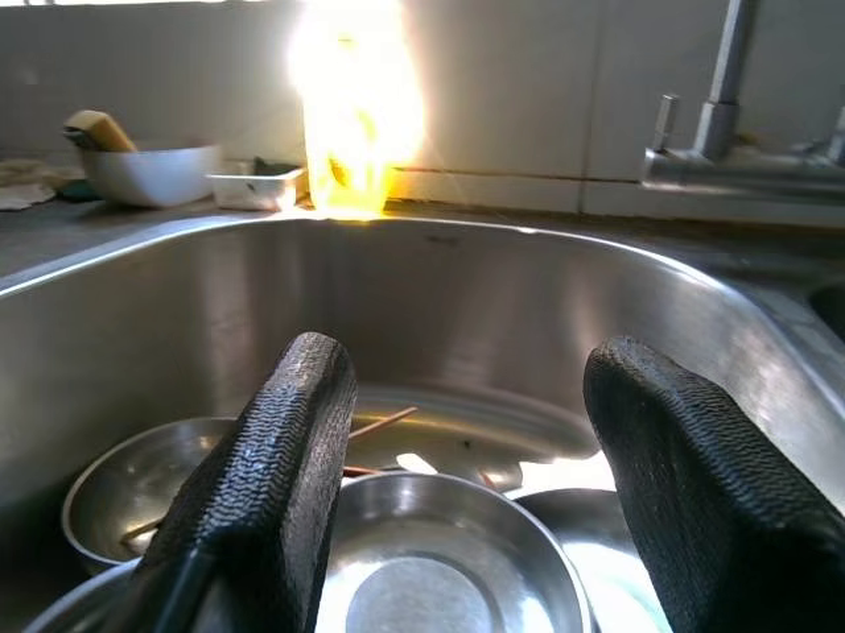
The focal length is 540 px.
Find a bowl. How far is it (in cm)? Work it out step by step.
Position in the image: (115, 501)
Opposite edges: (81, 556), (178, 421)
Span in the image = √((178 − 81)² + (556 − 421)²) = 166 px
Physical span ≈ 11.6 cm
Depth = focal length × physical span / span in the image = 540 × 11.6 / 166 = 37.7 cm
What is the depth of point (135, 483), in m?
0.397
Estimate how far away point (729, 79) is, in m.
0.346
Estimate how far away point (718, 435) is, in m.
0.066
